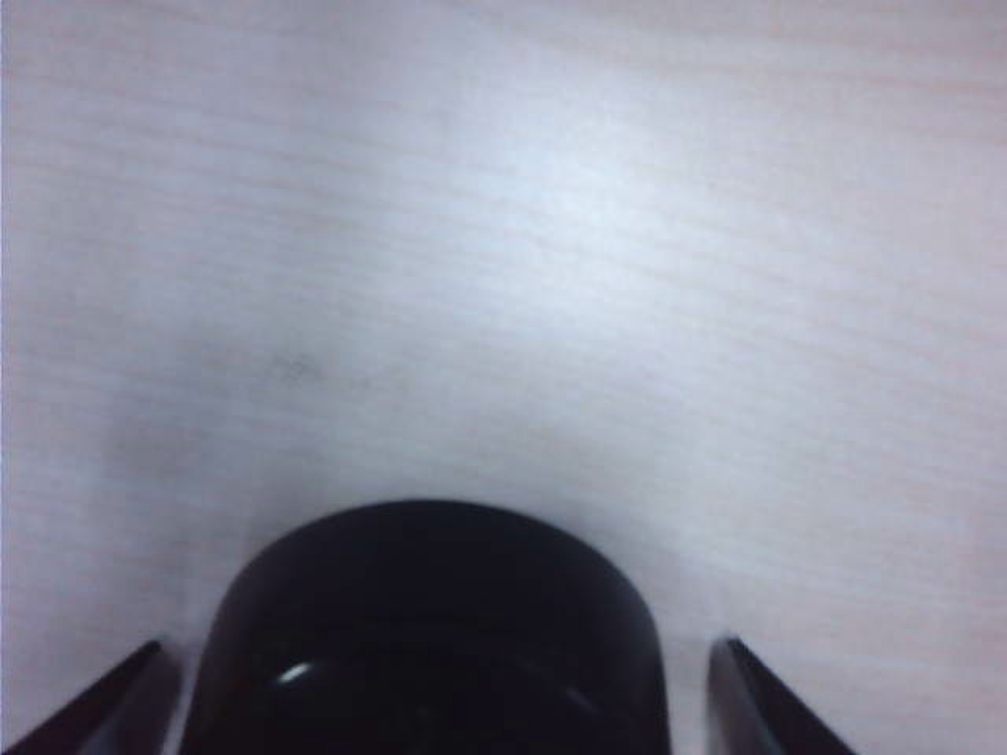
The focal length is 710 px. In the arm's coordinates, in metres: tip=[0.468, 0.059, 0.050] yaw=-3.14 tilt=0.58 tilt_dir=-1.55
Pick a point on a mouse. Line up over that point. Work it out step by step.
Mouse: pixel (422, 631)
Spot straight below the gripper: (445, 653)
Error right in the image ≈ 0.000 m
Error up in the image ≈ 0.010 m
Image right, in the arm's axes = (cos(yaw), sin(yaw)) = (cos(-3.14), sin(-3.14)) = (-1.000, -0.002)
Image up, in the arm's axes = (-sin(yaw), cos(yaw)) = (0.002, -1.000)
Move = error right * image right + error up * image up = 0.000 * (-1.000, -0.002) + 0.010 * (0.002, -1.000) = (0.000, -0.010) m
New position = tip + move = (0.468, 0.059) + (0.000, -0.010) = (0.468, 0.049) m
Length of the move = sqrt(0.000^2 + (-0.010)^2) = 0.010 m
Lined up to begin with (within 0.02 m)? 0.010 < 0.02, so yes
